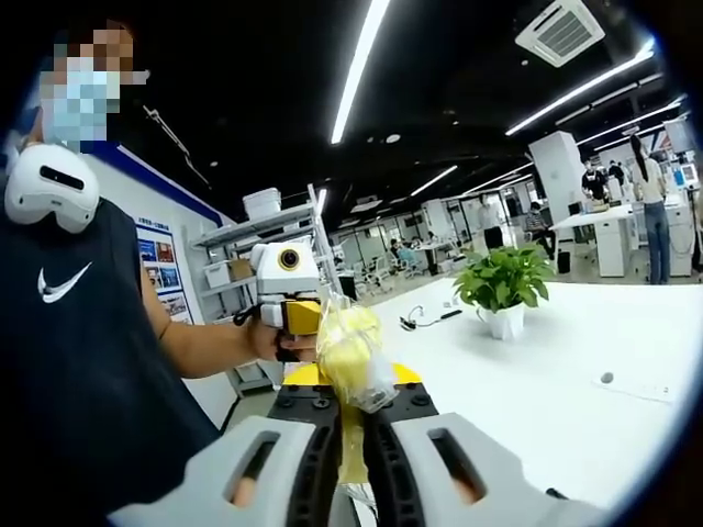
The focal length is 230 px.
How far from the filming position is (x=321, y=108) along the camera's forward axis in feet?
7.140

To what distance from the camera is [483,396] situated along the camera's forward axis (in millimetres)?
443

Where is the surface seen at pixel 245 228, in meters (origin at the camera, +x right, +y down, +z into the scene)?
(-1.136, -0.318, 2.238)

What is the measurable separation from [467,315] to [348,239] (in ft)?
15.932

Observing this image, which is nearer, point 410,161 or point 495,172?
point 410,161

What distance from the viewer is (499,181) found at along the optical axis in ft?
16.286

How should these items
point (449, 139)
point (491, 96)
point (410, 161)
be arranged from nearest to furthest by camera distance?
point (491, 96)
point (449, 139)
point (410, 161)

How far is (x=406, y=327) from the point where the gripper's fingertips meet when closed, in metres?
1.073

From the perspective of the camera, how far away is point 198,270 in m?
2.181

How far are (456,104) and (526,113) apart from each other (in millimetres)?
1658

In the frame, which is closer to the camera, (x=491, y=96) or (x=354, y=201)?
(x=491, y=96)

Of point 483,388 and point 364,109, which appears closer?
point 483,388

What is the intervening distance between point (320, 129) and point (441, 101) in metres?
1.661

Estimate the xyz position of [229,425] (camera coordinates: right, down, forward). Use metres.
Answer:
(-1.209, 1.619, 1.565)

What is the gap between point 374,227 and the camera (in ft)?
18.966

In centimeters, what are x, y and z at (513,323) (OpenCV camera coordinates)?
(54.1, 21.8, 62.4)

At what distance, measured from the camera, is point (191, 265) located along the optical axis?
2.066 m

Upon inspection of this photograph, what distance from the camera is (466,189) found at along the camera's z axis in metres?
5.329

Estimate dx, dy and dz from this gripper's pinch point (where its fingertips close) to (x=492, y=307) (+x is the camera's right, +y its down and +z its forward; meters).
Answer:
(0.445, 0.105, 0.521)

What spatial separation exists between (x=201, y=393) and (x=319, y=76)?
3106mm

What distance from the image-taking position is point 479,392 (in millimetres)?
467

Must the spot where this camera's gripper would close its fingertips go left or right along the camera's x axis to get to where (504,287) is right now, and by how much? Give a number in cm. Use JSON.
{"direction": "right", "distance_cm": 43.3}

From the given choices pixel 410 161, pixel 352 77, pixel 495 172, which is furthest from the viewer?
pixel 495 172

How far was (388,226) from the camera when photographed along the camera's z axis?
5.807 metres

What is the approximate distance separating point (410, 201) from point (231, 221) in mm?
4336

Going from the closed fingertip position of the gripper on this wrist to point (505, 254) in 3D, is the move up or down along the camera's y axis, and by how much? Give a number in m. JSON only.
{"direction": "up", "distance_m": 0.070}

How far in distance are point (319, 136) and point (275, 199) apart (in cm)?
110.5
